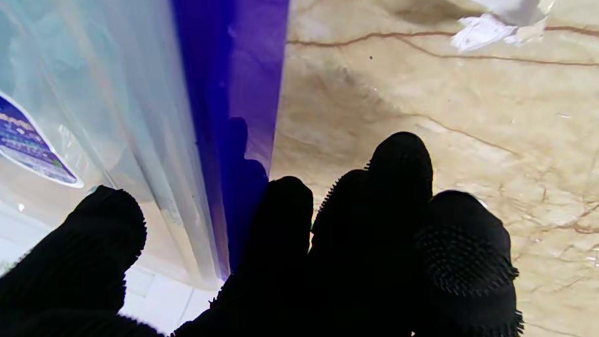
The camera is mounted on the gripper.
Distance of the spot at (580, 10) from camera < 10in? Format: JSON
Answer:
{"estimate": true}
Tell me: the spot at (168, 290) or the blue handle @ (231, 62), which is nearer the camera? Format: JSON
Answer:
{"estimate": "blue handle @ (231, 62)"}
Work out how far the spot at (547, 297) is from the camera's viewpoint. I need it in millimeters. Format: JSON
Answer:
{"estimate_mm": 231}
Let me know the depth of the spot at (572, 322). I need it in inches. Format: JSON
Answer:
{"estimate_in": 9.7}
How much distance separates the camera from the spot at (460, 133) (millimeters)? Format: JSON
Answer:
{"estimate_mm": 148}
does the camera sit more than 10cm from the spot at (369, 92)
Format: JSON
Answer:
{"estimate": true}
